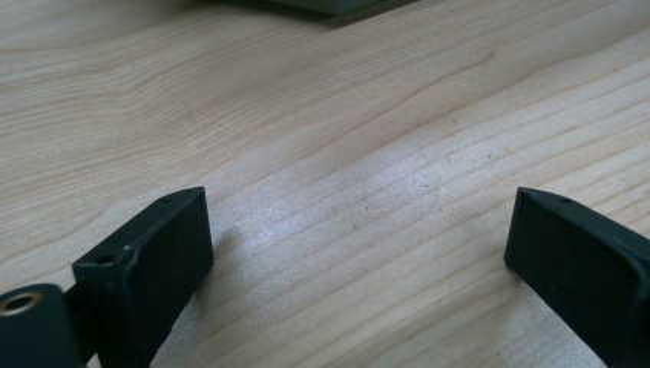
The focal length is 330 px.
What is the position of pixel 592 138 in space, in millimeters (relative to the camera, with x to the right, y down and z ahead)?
(96, -16, 118)

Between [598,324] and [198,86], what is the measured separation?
0.14m

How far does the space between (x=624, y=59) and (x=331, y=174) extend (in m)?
0.13

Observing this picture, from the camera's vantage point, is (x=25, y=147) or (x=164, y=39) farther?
(x=164, y=39)

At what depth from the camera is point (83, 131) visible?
12.0cm

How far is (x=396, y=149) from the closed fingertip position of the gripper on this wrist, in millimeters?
25

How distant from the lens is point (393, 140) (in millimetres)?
118

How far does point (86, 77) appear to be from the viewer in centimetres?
13.2

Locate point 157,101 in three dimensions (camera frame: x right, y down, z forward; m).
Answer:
(-0.064, -0.031, 0.126)

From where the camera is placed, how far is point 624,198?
4.24 inches

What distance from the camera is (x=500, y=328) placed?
9.0cm

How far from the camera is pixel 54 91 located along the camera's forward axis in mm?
129

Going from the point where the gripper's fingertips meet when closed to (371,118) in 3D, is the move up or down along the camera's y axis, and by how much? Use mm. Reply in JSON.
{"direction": "up", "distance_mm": 32}

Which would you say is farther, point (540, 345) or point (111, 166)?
point (111, 166)

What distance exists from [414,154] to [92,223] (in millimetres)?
108

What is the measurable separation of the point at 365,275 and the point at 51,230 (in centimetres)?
9.8

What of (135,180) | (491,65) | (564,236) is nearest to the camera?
(564,236)

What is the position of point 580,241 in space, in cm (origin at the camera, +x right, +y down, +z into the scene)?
(4.9, 1.1, 6.3)

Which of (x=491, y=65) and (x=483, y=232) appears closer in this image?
(x=483, y=232)

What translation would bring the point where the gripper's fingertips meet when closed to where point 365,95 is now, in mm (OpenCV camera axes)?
(6, -41, 14)

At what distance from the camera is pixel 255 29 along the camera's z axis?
144 millimetres

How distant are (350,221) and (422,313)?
0.03 metres

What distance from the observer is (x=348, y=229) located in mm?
103

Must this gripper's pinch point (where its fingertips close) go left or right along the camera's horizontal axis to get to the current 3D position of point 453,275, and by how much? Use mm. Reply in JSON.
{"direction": "right", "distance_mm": 28}

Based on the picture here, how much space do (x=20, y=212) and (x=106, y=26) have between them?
87 millimetres

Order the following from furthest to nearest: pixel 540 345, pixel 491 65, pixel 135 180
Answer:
pixel 491 65 → pixel 135 180 → pixel 540 345

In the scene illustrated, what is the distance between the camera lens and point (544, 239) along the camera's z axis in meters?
0.07
